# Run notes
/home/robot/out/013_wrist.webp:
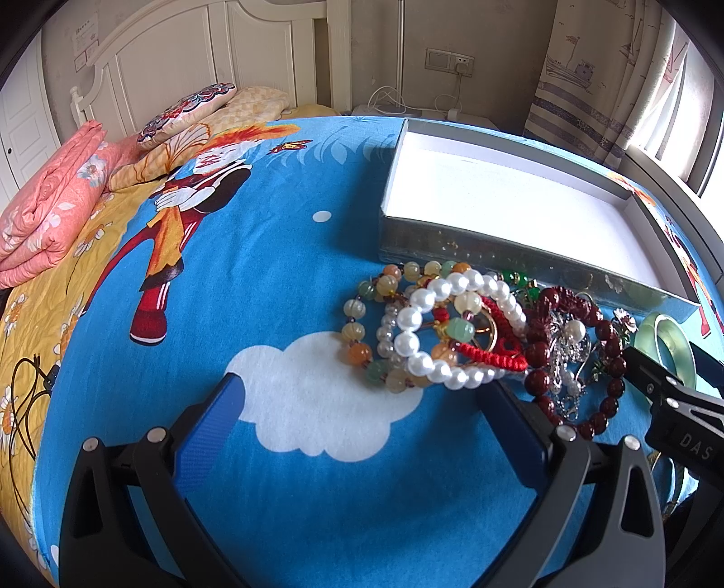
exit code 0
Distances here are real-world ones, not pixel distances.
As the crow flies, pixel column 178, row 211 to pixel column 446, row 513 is 27.4cm.
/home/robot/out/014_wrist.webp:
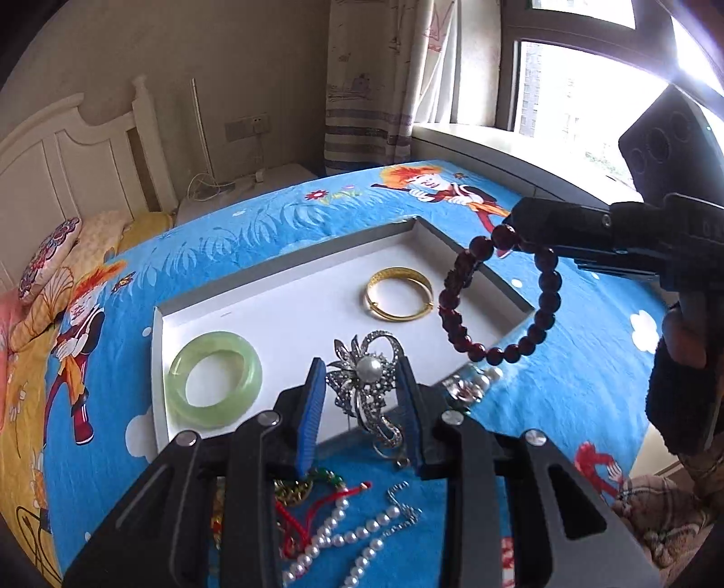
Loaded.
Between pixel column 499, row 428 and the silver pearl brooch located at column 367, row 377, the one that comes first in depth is the silver pearl brooch located at column 367, row 377.
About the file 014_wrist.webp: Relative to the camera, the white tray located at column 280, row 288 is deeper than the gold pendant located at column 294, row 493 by 13.0cm.
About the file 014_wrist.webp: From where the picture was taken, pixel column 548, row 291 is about 10.7cm away.
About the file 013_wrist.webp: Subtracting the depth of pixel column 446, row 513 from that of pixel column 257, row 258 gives 7.9cm.
